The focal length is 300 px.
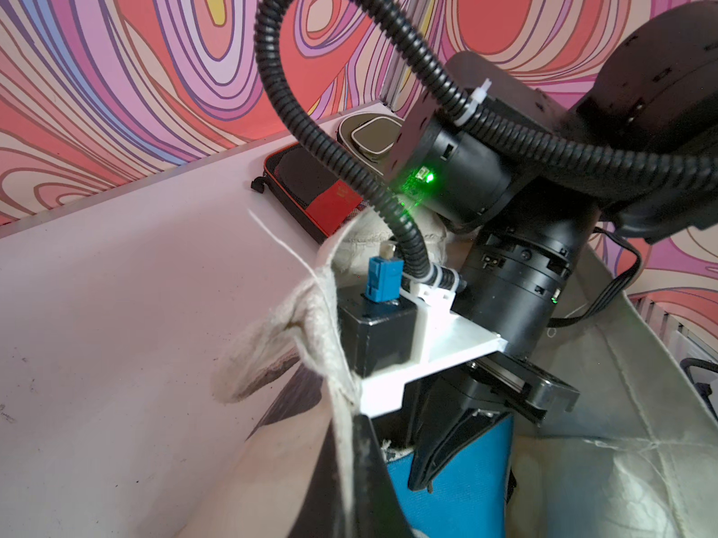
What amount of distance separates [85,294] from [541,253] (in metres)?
0.471

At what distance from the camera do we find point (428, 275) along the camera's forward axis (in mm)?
142

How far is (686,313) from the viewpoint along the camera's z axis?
2.063 ft

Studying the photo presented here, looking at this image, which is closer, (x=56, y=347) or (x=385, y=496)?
(x=385, y=496)

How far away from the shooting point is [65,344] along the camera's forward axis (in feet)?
1.051

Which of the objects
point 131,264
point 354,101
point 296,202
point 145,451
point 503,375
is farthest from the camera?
point 354,101

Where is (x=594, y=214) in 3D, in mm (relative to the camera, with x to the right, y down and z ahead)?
(130, -28, 172)

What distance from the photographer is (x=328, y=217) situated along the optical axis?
0.479m

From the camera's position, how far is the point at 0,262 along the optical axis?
0.342 meters

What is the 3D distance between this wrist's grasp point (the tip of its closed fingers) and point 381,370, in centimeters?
3.2

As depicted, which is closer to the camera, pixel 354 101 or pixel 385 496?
pixel 385 496

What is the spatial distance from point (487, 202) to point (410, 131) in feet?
0.165

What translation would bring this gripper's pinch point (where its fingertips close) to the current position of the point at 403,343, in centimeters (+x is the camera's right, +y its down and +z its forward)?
(2.2, -2.0, 3.2)

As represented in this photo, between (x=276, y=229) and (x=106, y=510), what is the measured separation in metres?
0.355

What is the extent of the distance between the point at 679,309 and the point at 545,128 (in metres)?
0.758

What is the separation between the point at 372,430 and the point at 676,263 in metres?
0.792

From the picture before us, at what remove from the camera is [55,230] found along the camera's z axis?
14.90 inches

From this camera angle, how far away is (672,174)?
11.4cm

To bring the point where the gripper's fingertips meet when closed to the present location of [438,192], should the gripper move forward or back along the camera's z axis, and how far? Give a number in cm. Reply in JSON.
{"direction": "forward", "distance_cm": 4.9}

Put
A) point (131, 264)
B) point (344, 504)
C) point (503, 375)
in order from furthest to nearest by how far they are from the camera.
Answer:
point (131, 264)
point (503, 375)
point (344, 504)

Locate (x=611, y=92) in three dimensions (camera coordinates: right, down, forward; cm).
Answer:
(12.8, -8.5, 15.8)

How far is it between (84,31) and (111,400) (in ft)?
1.262

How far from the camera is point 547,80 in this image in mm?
599

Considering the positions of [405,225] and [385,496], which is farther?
[405,225]

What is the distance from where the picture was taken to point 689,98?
0.399 ft

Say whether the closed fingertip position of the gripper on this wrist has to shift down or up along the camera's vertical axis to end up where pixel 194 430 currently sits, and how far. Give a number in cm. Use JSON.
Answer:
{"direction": "down", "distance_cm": 11.2}

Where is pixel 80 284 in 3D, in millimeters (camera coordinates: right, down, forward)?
(-343, 17, 356)
